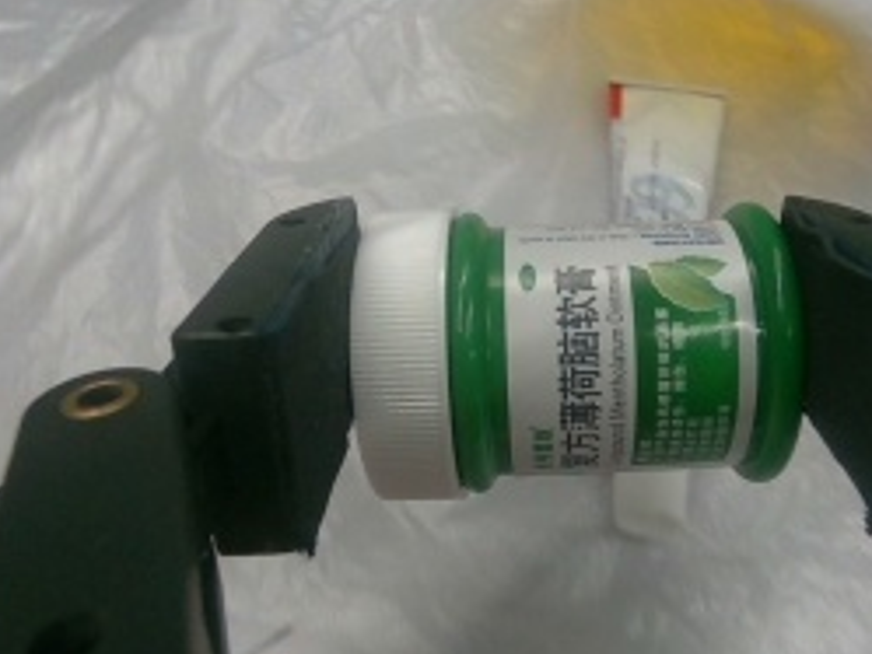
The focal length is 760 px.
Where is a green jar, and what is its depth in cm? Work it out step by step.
Pixel: (572, 347)
Endpoints: (356, 358), (800, 345)
Size in the image = √((800 - 356)² + (358 - 345)²) = 444 px
Real size ≈ 5.0 cm
Depth = focal length × real size / size in the image = 760 × 5.0 / 444 = 8.6 cm
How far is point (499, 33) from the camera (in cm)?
22.8
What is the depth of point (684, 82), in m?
0.222
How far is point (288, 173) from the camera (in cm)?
19.3
